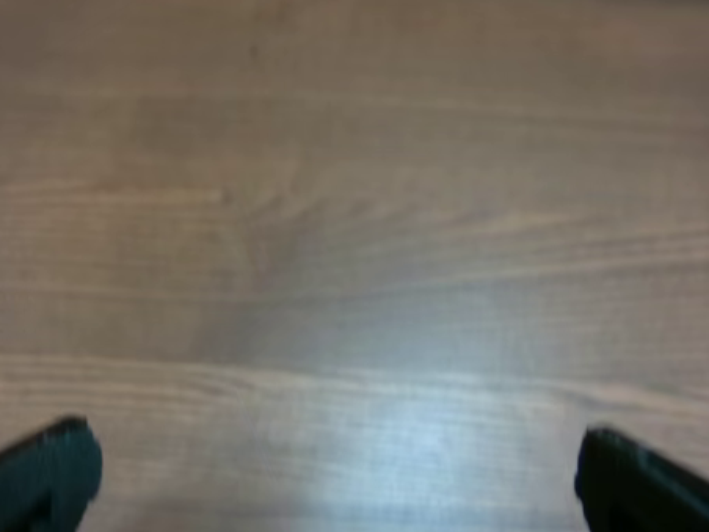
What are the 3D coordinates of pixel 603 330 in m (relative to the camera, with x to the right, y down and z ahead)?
(0.157, 0.041, 0.326)

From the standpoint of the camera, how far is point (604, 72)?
1.437 feet

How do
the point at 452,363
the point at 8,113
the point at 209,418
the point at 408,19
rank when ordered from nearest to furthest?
the point at 209,418
the point at 452,363
the point at 8,113
the point at 408,19

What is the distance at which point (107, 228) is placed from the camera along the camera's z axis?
329mm

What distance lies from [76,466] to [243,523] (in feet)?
0.65

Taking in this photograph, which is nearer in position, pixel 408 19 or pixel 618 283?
pixel 618 283

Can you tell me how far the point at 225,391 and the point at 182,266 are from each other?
0.09 metres

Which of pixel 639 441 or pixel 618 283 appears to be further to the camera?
pixel 618 283

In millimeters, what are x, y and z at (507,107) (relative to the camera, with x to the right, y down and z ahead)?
(122, -126, 409)

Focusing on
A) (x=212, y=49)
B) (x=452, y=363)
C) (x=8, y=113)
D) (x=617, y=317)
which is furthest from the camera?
(x=212, y=49)

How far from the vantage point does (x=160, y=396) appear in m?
0.28

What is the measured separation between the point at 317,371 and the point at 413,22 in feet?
1.05

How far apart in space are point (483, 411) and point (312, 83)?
0.902 ft

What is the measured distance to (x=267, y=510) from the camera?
26.2 cm

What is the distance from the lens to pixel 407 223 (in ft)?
1.15

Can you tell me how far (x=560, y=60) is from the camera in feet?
1.45

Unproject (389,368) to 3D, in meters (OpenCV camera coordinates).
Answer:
(0.021, 0.060, 0.303)

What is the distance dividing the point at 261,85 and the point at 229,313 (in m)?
0.19

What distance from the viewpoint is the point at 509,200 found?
36.7 cm

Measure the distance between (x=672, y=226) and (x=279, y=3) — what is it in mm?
365

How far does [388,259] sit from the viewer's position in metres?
0.34

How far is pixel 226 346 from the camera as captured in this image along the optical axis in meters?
0.30

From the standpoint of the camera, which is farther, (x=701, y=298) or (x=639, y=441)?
(x=701, y=298)
